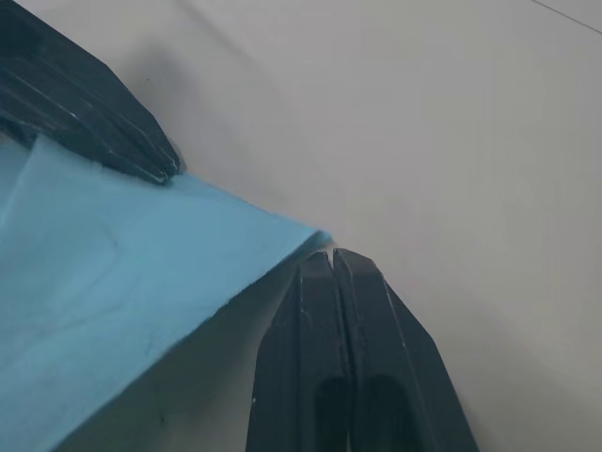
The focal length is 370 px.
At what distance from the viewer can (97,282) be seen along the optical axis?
95 millimetres

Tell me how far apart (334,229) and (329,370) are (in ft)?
0.175

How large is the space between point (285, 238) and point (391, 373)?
2.06 inches

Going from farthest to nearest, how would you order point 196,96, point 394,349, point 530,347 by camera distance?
point 196,96, point 530,347, point 394,349

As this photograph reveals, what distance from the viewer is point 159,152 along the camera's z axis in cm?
11.2

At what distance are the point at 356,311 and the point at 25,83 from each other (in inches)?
4.30

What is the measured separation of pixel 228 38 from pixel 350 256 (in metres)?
0.126

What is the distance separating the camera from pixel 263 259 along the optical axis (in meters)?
0.098

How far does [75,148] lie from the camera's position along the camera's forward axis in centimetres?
10.3

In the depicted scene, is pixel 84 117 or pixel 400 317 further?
pixel 84 117

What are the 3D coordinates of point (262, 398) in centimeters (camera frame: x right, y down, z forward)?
(-0.6, 2.7, 5.7)

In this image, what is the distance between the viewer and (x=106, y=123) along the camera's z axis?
105 millimetres

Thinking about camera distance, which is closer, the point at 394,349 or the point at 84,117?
the point at 394,349

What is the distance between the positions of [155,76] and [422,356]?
0.482 ft

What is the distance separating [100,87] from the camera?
0.108m

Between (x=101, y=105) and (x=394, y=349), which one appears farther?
(x=101, y=105)

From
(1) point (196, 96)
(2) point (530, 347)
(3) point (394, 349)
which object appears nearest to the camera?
(3) point (394, 349)

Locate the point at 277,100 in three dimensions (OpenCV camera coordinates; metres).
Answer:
(-0.009, -0.046, 0.139)

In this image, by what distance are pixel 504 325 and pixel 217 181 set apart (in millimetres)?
91

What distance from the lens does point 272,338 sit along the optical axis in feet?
0.211

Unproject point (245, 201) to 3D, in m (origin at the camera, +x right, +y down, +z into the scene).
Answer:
(-0.017, -0.006, 0.113)

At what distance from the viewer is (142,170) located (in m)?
0.109

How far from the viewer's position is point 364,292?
0.230 ft
